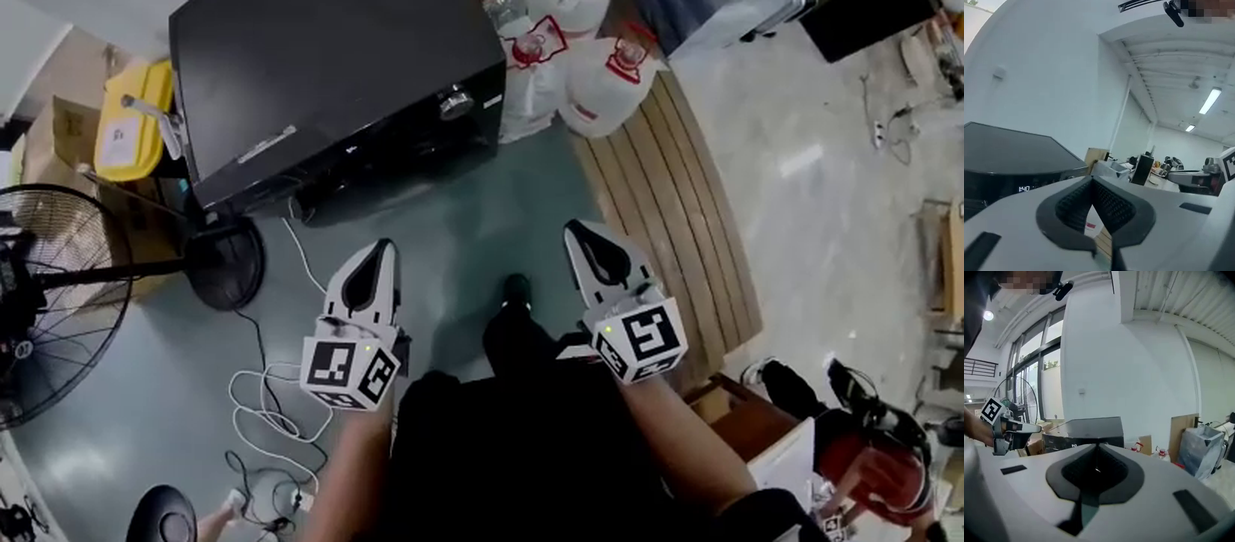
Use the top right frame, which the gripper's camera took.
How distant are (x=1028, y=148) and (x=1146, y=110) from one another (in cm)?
421.0

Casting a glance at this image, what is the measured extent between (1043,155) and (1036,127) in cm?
65.7

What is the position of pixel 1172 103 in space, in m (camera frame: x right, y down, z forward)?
(2.502, -1.046, 2.851)

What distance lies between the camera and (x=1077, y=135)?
1.332 meters

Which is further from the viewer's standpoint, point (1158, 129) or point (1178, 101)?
point (1158, 129)

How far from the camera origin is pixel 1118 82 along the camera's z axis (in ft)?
5.692

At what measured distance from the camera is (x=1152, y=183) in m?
3.457

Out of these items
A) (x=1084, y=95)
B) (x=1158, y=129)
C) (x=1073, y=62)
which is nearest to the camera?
(x=1073, y=62)

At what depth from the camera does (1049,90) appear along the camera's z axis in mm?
873

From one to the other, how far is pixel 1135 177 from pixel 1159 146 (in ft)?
11.902

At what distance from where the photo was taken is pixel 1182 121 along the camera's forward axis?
3.821 metres

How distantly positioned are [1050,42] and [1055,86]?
0.486 metres

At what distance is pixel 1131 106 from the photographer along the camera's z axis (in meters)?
2.829

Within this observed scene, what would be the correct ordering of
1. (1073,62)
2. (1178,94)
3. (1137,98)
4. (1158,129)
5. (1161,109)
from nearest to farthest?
(1073,62), (1178,94), (1137,98), (1161,109), (1158,129)

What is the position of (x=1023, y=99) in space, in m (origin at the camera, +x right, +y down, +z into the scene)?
(-0.699, -0.326, 0.714)

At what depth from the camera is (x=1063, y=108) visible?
1067 mm

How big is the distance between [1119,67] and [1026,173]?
2.108m

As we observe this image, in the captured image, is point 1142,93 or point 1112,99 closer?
point 1112,99

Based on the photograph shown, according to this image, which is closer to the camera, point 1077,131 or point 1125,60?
point 1077,131

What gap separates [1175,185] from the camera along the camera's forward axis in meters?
3.397

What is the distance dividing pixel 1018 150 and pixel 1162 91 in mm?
3307

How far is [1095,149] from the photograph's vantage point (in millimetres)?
1699

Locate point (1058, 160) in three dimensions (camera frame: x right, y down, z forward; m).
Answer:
(-0.182, 0.114, 0.410)
